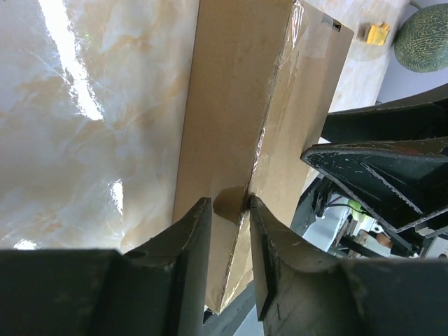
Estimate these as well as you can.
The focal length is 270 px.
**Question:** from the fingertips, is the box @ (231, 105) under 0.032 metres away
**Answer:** no

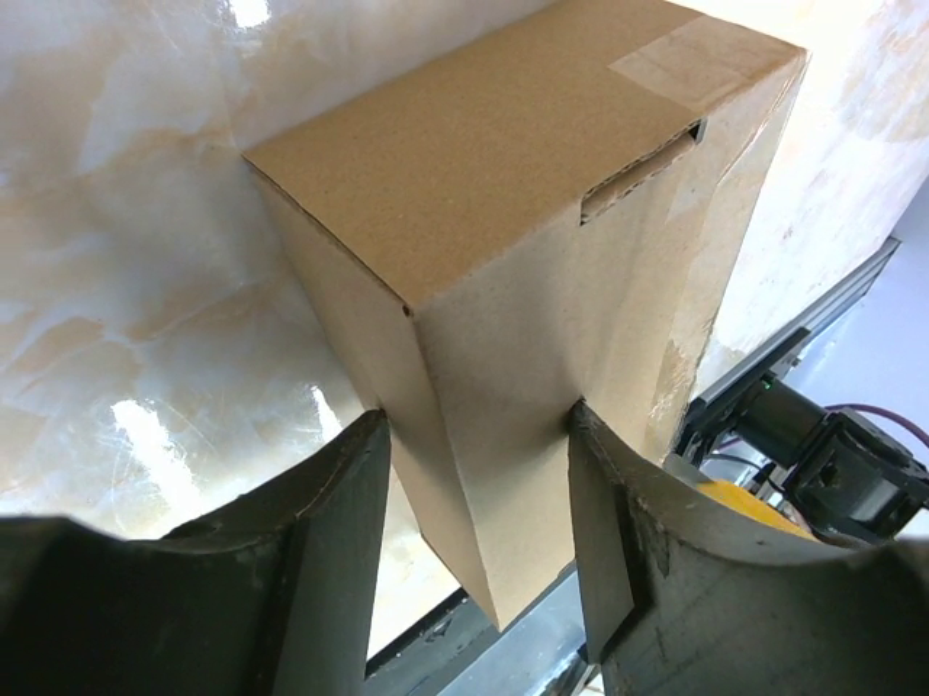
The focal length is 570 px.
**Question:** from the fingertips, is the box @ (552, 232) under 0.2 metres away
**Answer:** yes

